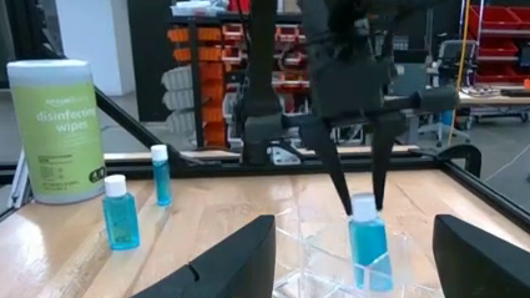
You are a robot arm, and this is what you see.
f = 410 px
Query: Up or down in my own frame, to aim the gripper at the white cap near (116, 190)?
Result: The gripper should go down.
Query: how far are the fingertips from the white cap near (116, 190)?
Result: About 441 mm from the white cap near (116, 190).
